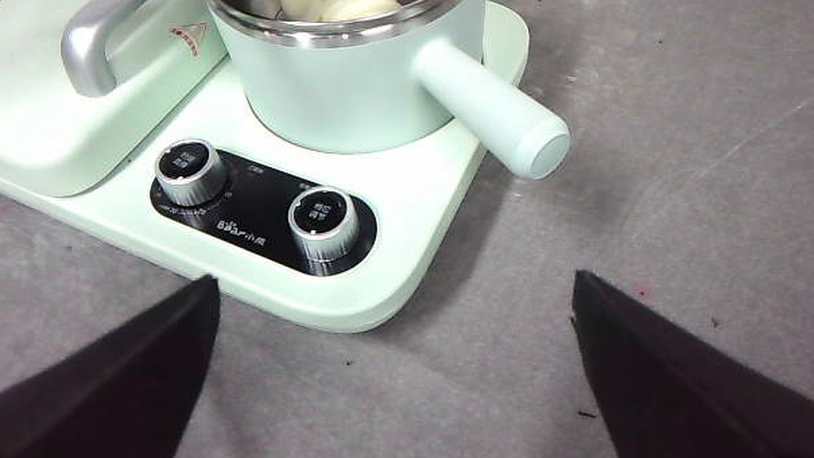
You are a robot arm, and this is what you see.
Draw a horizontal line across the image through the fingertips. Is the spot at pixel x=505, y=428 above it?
No.
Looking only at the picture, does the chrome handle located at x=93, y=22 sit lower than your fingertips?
No.
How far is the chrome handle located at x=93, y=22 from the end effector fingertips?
~284 mm.
